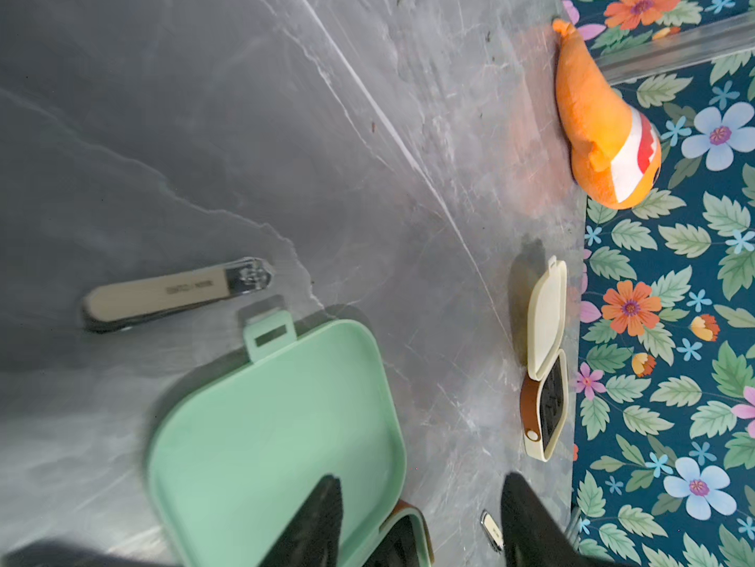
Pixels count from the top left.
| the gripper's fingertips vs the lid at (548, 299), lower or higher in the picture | lower |
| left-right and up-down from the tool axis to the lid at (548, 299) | right by 12.5 centimeters, then down by 8.4 centimeters |
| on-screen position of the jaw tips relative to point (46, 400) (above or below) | below |
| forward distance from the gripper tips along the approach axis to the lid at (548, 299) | 26.2 centimeters |
